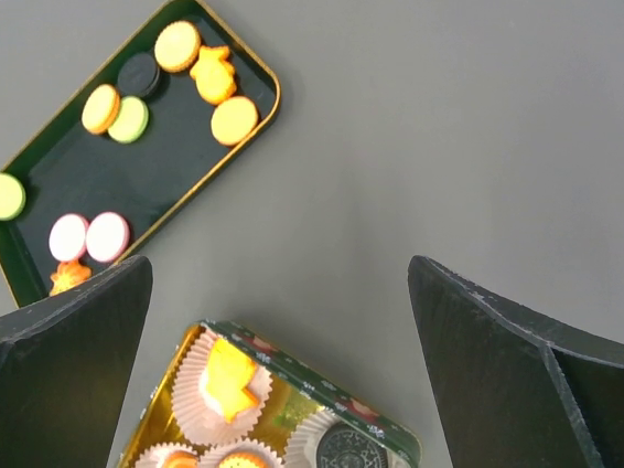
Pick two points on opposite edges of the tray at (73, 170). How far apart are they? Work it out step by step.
Physical size: about 31.5 cm
Edges: (2, 271), (241, 40)
Size in the image = sqrt((241 - 2)^2 + (271 - 40)^2) = 332 px
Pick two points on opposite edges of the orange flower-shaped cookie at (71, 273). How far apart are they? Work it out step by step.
Physical size: about 3.6 cm
Edges: (52, 281), (87, 267)
Size in the image = sqrt((87 - 52)^2 + (281 - 267)^2) = 38 px
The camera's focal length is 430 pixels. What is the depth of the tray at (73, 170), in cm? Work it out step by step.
Depth = focal length * physical size / size in the image = 430 * 31.5 / 332 = 40.8 cm
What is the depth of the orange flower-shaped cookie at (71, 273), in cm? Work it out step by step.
Depth = focal length * physical size / size in the image = 430 * 3.6 / 38 = 40.7 cm
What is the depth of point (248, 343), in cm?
29.3
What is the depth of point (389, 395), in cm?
29.3
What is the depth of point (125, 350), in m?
0.124
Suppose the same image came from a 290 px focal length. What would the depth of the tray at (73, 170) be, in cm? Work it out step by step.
Depth = focal length * physical size / size in the image = 290 * 31.5 / 332 = 27.5 cm
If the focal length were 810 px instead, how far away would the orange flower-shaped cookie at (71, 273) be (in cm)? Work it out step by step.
Depth = focal length * physical size / size in the image = 810 * 3.6 / 38 = 76.7 cm
